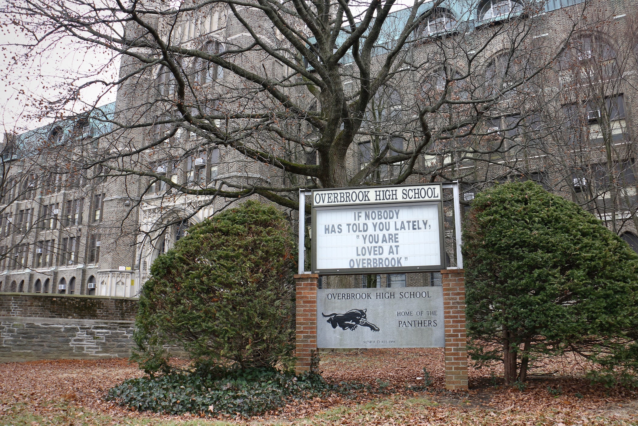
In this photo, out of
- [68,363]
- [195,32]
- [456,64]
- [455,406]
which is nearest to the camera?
[455,406]

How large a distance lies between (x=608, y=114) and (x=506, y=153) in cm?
545

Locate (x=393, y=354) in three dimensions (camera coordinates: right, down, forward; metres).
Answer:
(2.56, 4.85, 16.27)

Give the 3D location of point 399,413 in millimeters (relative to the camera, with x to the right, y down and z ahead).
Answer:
(1149, 2835, 6715)

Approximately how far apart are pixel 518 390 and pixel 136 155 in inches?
838

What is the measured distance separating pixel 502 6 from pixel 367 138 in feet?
39.4

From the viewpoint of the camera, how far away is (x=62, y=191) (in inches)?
1474

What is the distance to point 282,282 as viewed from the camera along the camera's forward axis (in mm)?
8109

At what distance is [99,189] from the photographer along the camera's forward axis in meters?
37.0

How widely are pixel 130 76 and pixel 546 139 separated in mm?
13390

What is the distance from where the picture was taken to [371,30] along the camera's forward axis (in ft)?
38.2

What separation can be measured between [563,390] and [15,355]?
16.1 meters

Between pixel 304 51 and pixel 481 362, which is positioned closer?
pixel 481 362

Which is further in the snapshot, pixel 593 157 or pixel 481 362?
pixel 593 157

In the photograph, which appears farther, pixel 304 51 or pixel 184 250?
pixel 304 51

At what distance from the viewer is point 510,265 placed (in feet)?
24.1

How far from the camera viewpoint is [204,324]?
7.33 metres

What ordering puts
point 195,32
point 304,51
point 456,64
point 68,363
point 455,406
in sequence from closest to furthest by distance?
point 455,406
point 304,51
point 68,363
point 456,64
point 195,32

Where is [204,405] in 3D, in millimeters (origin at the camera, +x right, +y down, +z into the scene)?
(-1703, 2861, 7043)

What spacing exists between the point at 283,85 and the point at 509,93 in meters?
8.26

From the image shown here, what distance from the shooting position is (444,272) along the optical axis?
7910 millimetres

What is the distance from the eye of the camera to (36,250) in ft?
140

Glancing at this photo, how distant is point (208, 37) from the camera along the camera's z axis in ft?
51.7
